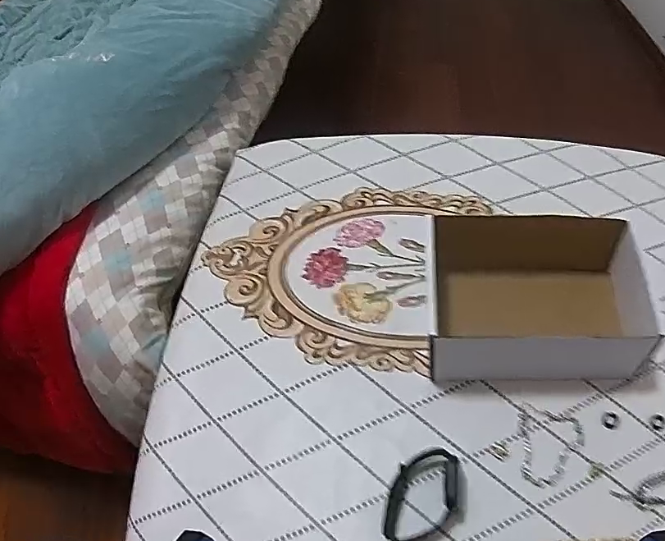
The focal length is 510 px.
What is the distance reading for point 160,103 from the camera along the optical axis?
1.888ft

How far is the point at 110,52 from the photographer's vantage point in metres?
0.558

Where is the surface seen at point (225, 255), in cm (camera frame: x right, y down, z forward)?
(-11.2, -1.8, 52.3)

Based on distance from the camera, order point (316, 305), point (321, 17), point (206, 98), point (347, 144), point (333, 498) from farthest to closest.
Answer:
point (321, 17) > point (206, 98) > point (347, 144) > point (316, 305) > point (333, 498)

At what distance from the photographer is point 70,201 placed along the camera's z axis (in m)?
0.506

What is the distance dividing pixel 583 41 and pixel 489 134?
0.798 meters

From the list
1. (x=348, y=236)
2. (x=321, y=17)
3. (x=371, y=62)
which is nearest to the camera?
(x=348, y=236)

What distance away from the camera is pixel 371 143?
1.971 ft

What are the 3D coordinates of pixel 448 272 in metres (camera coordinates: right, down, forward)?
(0.107, 0.001, 0.458)

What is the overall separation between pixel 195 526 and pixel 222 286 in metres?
0.232

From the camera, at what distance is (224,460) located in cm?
38.4

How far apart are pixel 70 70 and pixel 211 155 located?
228 millimetres

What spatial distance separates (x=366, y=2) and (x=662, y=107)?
4.151 ft

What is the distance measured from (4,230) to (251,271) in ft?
0.917

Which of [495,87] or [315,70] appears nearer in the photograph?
[495,87]

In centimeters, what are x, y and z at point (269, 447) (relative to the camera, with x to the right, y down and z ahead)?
(-5.4, 13.9, 38.5)

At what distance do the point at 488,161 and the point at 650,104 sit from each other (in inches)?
47.62

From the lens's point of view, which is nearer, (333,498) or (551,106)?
(333,498)

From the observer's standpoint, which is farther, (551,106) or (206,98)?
(551,106)

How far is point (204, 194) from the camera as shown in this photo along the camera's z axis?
24.54 inches

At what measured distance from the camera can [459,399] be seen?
1.254 ft

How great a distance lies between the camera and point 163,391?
435mm

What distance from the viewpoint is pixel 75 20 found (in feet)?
3.082
